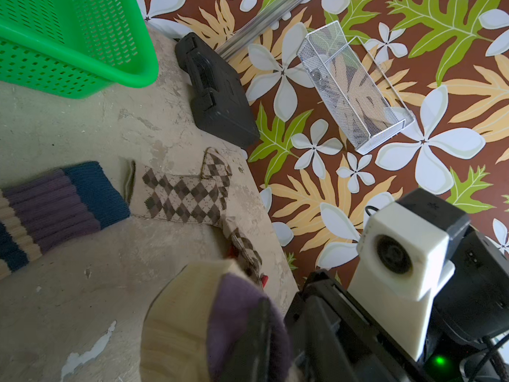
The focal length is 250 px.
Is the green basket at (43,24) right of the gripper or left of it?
left
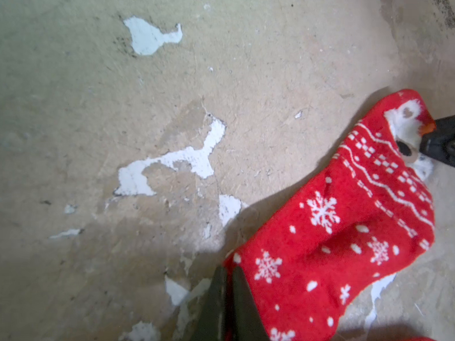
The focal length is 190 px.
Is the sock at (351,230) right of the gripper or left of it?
right
